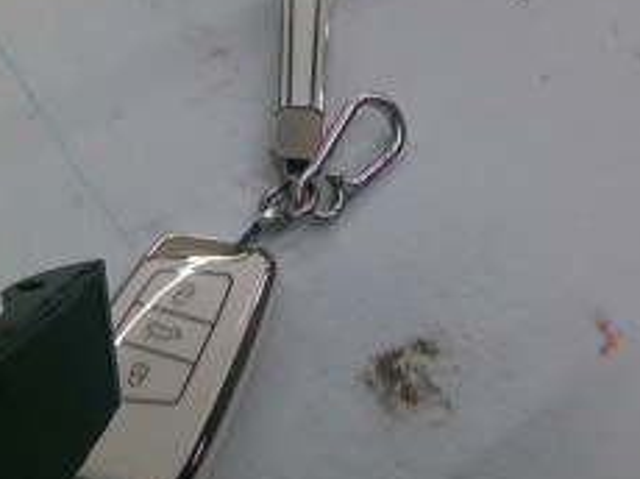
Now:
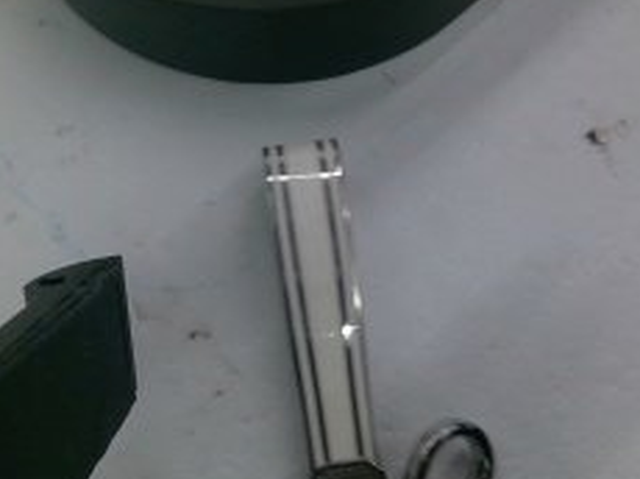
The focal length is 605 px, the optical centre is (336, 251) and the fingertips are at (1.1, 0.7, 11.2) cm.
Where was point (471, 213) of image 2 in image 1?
[421, 18]
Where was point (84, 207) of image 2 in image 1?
out of view
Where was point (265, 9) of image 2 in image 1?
out of view
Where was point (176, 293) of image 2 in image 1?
[211, 32]
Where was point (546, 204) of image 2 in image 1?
[475, 20]
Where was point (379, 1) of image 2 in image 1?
out of view
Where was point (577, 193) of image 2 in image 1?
[499, 18]
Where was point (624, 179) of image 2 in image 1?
[535, 15]
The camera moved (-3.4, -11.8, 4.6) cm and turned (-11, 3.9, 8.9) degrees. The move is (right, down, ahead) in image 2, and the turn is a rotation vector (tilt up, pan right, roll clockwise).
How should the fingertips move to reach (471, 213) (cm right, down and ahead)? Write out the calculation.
Match in image 1: (421, 18)
Lens distortion: small
Without the rotation = (421, 18) rotated by (11, -3.9, -8.9) degrees = (336, -134)
Disparity in y = -134 - 213 = -347 px
Pixels from centre = -134 - 251 = -385 px
Depth = (focal length * move down - pixels from centre * move ahead) / disparity = (605 * (-11.8) - (-385) * 4.6) / (-347) = (-7139 - (-1771)) / (-347) = -5368 / (-347) = 15.5 cm
Right of the camera = (x - centre x) * depth / focal length = (471 - 336) * 15.5 / 605 = 3.5 cm
Down from the camera = (y - centre y) * depth / focal length = (213 - 251) * 15.5 / 605 = -1.0 cm
From the fingertips = (right, down, depth) - fingertips = (3.5, -1.0, 15.5) - (1.1, 0.7, 11.2) = (2.4, -1.7, 4.3) cm
Between the fingers? no
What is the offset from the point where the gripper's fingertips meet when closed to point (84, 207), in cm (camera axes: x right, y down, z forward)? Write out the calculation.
Match in image 1: out of view, so can't triangulate
Depth: about 15.1 cm
Right of the camera = (x - centre x) * depth / focal length = (84 - 336) * 15.1 / 605 = -6.3 cm
Down from the camera = (y - centre y) * depth / focal length = (207 - 251) * 15.1 / 605 = -1.1 cm
From the fingertips = (right, down, depth) - fingertips = (-6.3, -1.1, 15.1) - (1.1, 0.7, 11.2) = (-7.4, -1.8, 3.9) cm
Between the fingers? no
